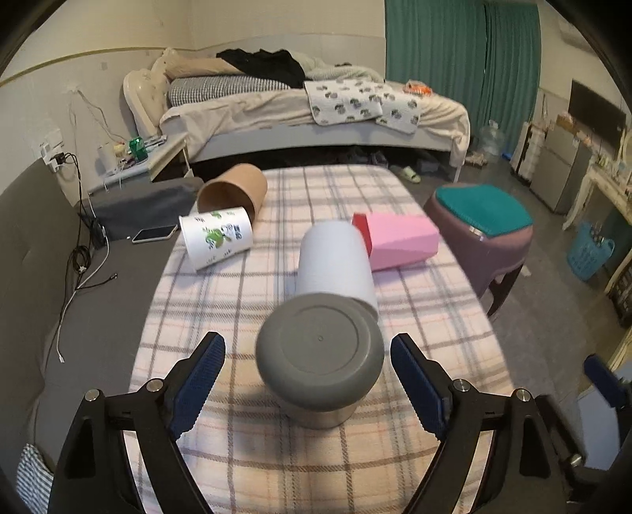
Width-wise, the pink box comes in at 57 mm.
